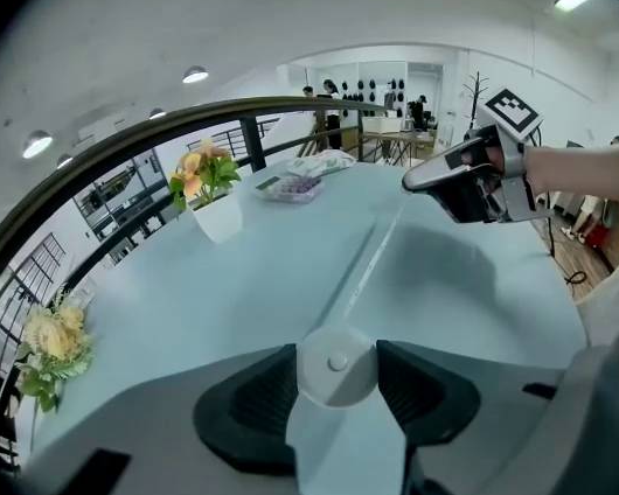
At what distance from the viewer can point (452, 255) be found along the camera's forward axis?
18.3 centimetres

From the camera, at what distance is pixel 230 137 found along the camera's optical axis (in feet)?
14.821

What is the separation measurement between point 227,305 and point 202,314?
0.102ft

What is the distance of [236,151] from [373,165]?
560.1 cm

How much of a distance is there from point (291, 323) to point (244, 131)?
0.757 m

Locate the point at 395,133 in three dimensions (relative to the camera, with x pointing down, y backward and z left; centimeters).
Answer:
(-108.1, -136.7, -76.8)

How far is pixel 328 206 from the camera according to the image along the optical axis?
0.320m

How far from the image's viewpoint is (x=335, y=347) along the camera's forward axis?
9.0 cm

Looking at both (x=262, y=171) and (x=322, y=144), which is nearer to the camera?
(x=262, y=171)

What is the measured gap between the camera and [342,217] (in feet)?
0.928

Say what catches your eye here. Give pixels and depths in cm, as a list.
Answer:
- tape measure (333, 362): 8.6 cm

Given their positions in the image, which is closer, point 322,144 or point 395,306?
point 395,306

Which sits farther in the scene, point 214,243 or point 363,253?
point 214,243

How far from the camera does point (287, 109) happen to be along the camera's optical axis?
2.420 ft

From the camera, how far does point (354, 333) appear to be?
9.2 cm

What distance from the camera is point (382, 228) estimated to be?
0.810 feet

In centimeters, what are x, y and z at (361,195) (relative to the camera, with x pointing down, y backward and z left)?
(-10.7, -34.2, -10.4)

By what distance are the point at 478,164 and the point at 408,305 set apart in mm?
181
